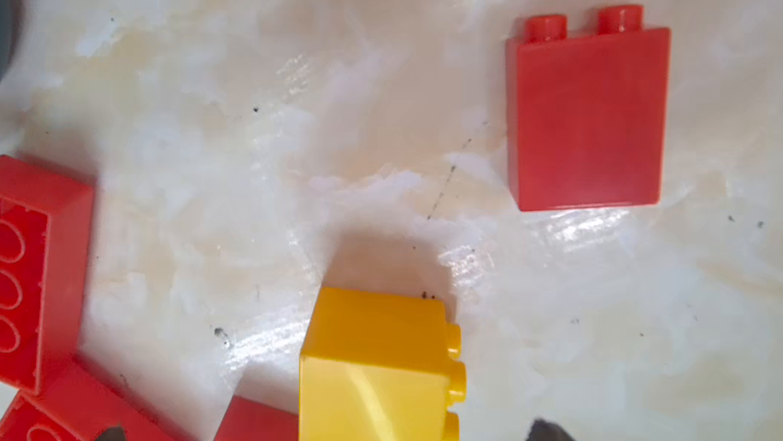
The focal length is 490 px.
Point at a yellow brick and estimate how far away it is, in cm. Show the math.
Position in the image: (375, 381)
Edges: (299, 373), (466, 391)
Apparent size = √((466 - 299)² + (391 - 373)²) = 168 px
True size ≈ 4.3 cm
Distance = focal length · true size / apparent size = 490 · 4.3 / 168 = 12.5 cm
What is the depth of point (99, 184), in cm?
15.7
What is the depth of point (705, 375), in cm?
14.4
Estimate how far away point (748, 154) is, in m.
0.124
